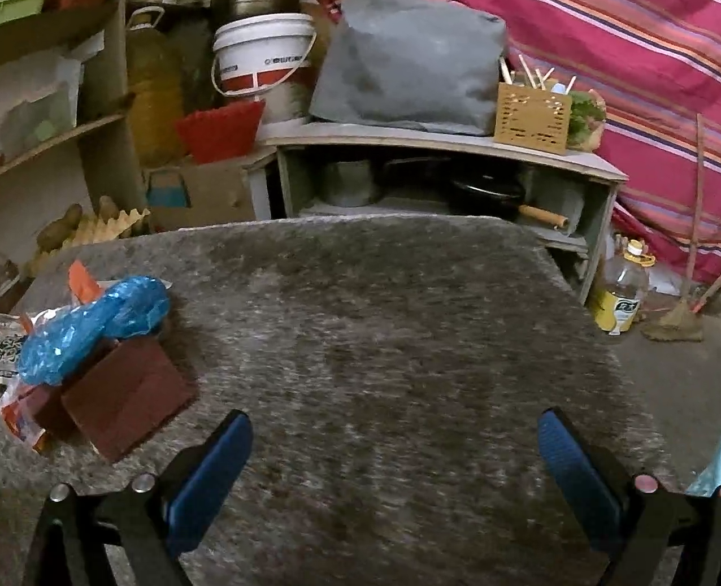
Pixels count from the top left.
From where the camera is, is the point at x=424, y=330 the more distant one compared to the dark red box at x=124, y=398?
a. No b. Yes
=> b
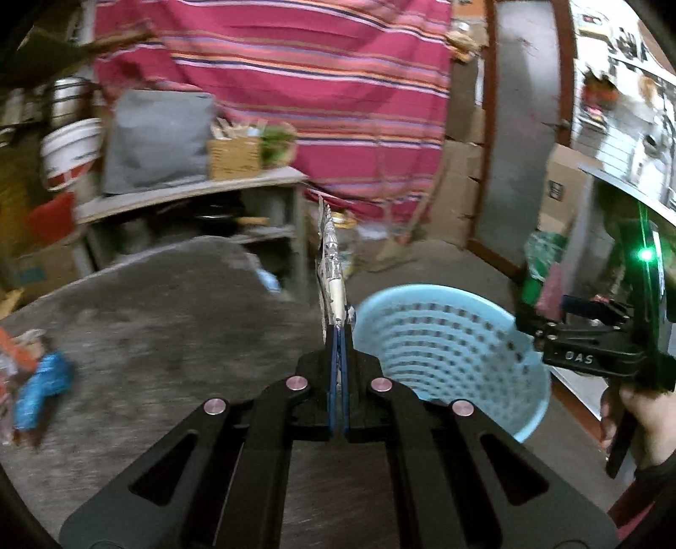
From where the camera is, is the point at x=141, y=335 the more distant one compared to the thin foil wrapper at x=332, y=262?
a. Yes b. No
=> a
